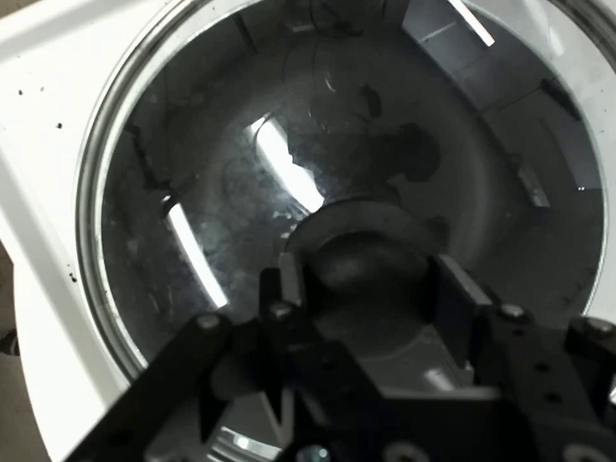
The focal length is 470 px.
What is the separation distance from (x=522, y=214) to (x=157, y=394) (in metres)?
0.289

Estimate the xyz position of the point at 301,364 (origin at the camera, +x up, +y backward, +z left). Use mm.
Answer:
(-27, -97, 1)

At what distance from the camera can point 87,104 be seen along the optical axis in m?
0.326

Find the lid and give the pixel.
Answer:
(212, 167)

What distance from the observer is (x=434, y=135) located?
1.058 ft

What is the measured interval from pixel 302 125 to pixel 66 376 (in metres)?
0.304

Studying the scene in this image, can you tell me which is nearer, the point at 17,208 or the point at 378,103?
the point at 378,103

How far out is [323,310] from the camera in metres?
0.166

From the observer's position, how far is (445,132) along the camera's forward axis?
0.322 meters

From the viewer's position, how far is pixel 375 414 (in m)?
0.083

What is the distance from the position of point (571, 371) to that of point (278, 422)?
0.067 meters

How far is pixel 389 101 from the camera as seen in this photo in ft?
1.042

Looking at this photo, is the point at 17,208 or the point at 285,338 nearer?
the point at 285,338

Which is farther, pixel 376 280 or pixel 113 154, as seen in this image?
pixel 113 154

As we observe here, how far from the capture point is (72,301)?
0.373 meters

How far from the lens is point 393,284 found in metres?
0.164

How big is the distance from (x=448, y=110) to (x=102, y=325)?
0.250 m

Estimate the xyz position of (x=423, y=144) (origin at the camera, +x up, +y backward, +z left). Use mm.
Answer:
(58, -324, -77)
